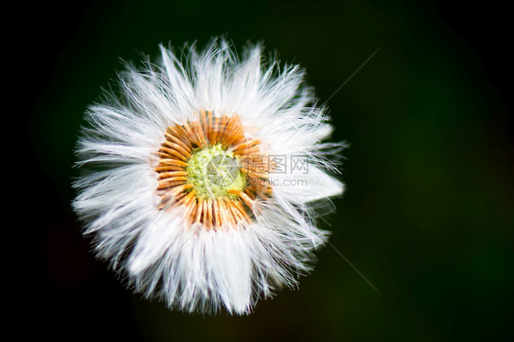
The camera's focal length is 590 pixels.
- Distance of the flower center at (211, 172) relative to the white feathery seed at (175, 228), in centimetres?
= 0.8
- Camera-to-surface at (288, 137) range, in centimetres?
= 6.7
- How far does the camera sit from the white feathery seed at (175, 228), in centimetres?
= 6.4
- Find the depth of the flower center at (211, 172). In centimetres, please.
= 6.7
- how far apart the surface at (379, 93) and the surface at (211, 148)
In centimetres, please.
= 2.7
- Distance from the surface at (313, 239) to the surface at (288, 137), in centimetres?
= 1.2
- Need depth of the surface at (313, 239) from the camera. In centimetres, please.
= 6.7
